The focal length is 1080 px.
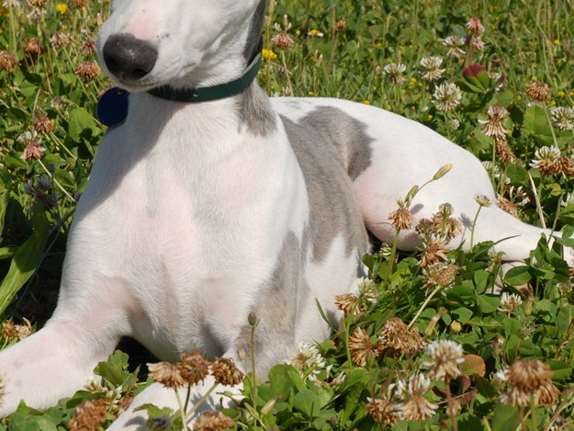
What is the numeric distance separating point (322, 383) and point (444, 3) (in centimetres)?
407

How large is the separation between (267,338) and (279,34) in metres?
2.57

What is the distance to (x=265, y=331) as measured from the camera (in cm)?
350

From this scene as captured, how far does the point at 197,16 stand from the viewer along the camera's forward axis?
3.14m

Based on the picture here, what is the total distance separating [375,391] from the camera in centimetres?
319

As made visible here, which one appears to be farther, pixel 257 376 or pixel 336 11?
pixel 336 11

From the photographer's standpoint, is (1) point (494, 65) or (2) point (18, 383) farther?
(1) point (494, 65)

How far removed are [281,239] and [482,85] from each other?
229 centimetres

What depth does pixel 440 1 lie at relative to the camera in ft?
22.8

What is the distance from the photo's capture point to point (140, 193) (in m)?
3.49

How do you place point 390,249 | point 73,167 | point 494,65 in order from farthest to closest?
point 494,65 → point 73,167 → point 390,249

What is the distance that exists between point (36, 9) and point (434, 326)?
323cm

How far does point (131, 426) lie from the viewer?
122 inches

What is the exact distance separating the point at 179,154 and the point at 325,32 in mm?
3229

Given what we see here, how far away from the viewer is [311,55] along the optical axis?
6.22 m

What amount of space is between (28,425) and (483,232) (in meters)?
2.08

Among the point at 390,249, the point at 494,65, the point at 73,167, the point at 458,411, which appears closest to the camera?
the point at 458,411

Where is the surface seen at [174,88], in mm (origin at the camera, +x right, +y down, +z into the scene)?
(-357, -404, 3410)

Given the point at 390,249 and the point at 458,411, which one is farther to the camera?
the point at 390,249

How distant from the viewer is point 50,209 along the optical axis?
436 cm

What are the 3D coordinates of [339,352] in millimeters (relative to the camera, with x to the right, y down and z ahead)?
(181, 478, 3834)

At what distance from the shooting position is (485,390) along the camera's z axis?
3260 millimetres

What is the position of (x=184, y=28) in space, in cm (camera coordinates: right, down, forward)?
(-29, -54, 306)
